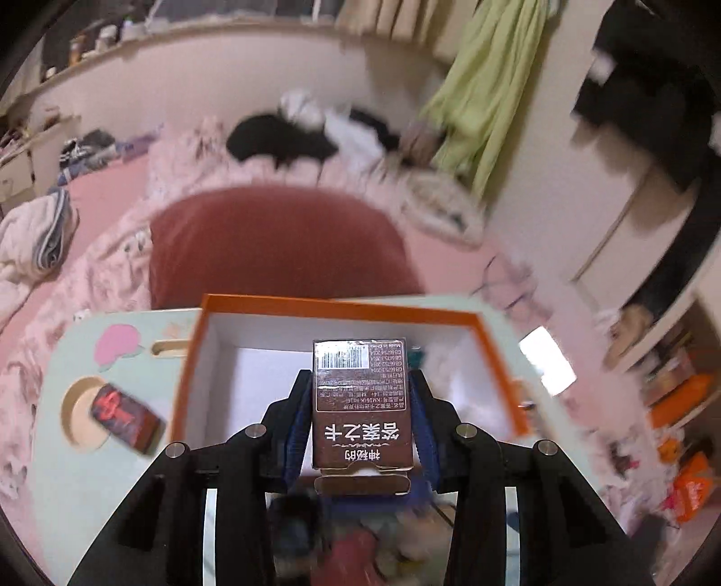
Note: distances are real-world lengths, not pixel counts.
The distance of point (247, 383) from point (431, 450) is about 194 millimeters.
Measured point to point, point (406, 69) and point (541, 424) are 1393 millimeters apart.
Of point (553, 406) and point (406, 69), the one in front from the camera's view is point (553, 406).
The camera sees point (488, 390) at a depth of 212 millimeters.
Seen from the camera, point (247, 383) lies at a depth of 221 millimeters.
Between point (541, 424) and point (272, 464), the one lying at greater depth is point (541, 424).
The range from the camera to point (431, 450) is 71 millimeters.
